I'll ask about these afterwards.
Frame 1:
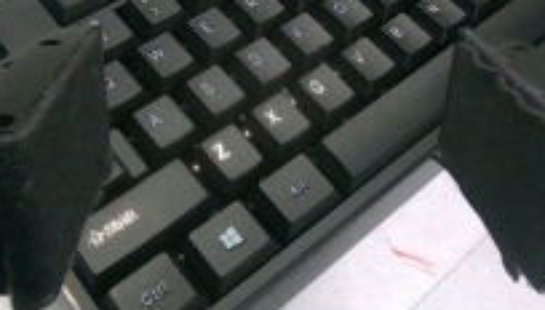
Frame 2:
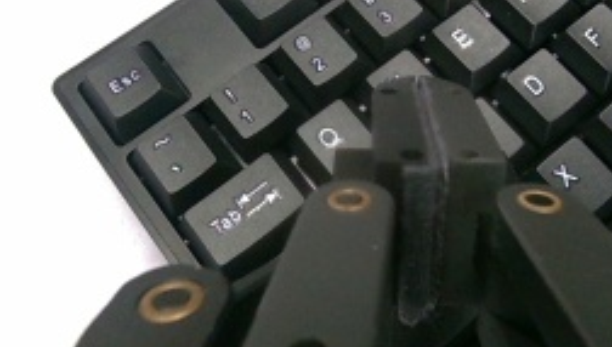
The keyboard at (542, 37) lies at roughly 114 mm from the camera.
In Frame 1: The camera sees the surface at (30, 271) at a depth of 80 mm.
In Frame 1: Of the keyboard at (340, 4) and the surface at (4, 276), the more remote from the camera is the keyboard at (340, 4).
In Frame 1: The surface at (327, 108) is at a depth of 175 mm.
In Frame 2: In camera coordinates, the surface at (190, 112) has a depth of 119 mm.
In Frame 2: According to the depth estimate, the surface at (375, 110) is 95 mm from the camera.
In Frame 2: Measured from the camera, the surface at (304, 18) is 125 mm away.
